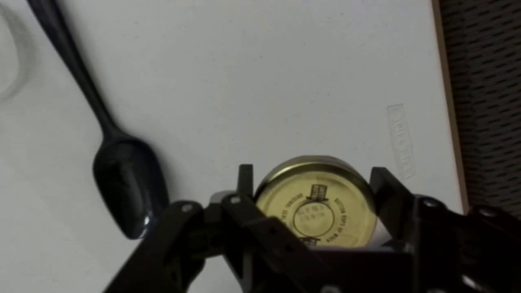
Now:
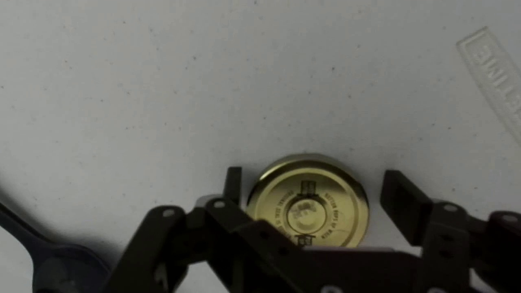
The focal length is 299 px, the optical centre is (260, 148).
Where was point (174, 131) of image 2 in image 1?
[230, 93]
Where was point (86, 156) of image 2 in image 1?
[169, 86]
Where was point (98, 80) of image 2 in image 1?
[199, 46]
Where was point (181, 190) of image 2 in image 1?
[219, 130]
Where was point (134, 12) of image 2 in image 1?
[238, 19]
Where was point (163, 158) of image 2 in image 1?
[216, 106]
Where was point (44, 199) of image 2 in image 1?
[127, 103]
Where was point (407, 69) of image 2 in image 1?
[362, 110]
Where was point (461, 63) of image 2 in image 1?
[386, 117]
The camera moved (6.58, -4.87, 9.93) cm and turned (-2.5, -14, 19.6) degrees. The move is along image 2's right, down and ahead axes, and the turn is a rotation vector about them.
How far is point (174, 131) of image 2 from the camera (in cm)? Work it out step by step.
In image 1: (230, 93)
Lens distortion: small
Without the rotation = (230, 93) rotated by (2.5, 14, -19.6) degrees = (283, 81)
Disparity in x = 283 - 174 = 109 px
Pixels from centre = 283 - 260 = 23 px
Depth = (focal length * move right - pixels from centre * move ahead) / disparity = (299 * 6.58 - 23 * 9.93) / 109 = (1967.42 - 228.39) / 109 = 1739.03 / 109 = 16.0 cm
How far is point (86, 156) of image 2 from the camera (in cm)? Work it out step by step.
In image 1: (169, 86)
Lens distortion: small
Without the rotation = (169, 86) rotated by (2.5, 14, -19.6) degrees = (226, 97)
Disparity in x = 226 - 86 = 140 px
Pixels from centre = 226 - 260 = -34 px
Depth = (focal length * move right - pixels from centre * move ahead) / disparity = (299 * 6.58 - (-34) * 9.93) / 140 = (1967.42 - (-337.62)) / 140 = 2305.04 / 140 = 16.5 cm
